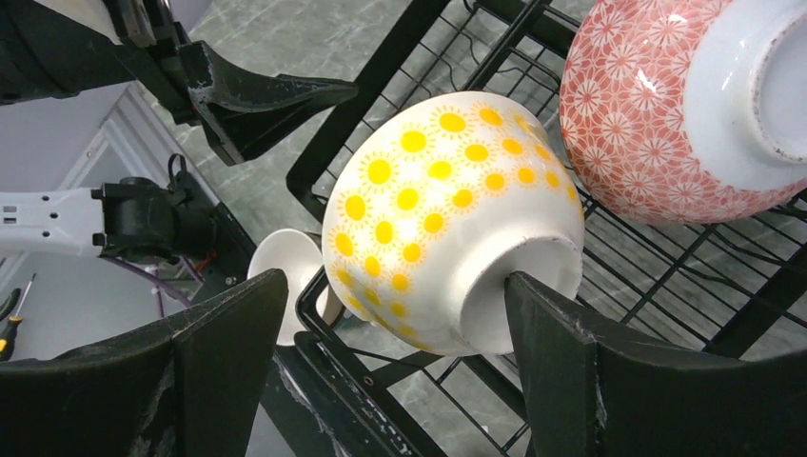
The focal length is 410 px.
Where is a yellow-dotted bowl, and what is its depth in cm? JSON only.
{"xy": [455, 209], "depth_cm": 13.6}
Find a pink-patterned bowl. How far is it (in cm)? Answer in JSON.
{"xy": [684, 88], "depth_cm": 13.5}
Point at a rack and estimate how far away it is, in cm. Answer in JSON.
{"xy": [698, 285], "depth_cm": 36.0}
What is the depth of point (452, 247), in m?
0.136
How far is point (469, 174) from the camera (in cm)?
13.9
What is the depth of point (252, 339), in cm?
11.8
